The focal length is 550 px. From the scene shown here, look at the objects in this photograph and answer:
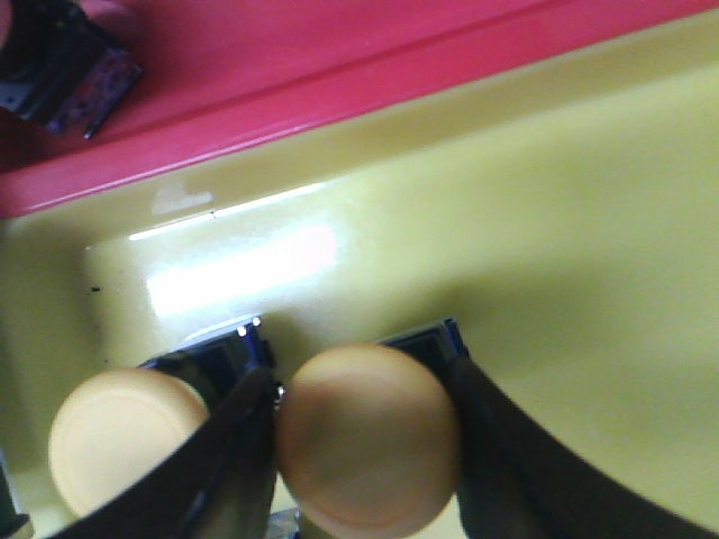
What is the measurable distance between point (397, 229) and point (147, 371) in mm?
98

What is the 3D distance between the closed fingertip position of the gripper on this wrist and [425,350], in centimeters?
5.2

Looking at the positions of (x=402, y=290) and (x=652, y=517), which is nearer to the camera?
(x=652, y=517)

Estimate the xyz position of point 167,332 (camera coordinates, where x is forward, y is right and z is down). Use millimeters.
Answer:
(203, -69, 28)

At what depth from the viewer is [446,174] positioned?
194 mm

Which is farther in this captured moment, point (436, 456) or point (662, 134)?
point (662, 134)

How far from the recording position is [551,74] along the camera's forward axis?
16.7cm

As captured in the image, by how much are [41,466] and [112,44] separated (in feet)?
0.433

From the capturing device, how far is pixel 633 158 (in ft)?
0.619

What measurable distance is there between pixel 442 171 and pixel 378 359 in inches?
4.14

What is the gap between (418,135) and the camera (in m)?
0.184

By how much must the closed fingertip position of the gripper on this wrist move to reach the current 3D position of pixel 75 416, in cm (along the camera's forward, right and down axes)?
(0.9, -6.6, 0.4)

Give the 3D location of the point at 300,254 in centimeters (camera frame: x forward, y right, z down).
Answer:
(19.8, -2.0, -0.1)

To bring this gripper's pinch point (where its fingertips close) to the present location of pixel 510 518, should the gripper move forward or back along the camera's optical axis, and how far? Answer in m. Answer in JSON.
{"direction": "back", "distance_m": 0.044}

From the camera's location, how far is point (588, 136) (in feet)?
0.622

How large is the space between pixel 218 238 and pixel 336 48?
79 millimetres

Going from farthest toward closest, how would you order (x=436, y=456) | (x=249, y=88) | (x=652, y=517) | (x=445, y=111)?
(x=249, y=88) → (x=445, y=111) → (x=436, y=456) → (x=652, y=517)

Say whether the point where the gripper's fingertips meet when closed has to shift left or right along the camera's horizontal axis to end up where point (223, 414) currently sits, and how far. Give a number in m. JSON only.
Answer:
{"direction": "left", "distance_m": 0.025}

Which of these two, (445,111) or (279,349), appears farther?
(279,349)

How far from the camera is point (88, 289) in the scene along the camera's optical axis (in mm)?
202

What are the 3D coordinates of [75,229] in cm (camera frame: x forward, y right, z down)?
(18.8, -9.5, -0.9)

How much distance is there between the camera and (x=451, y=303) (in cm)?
19.5

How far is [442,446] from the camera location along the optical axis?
0.101 metres

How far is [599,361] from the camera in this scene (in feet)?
0.629

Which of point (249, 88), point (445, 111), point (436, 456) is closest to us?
point (436, 456)

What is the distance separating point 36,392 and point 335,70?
138 mm

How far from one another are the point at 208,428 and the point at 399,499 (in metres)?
0.038
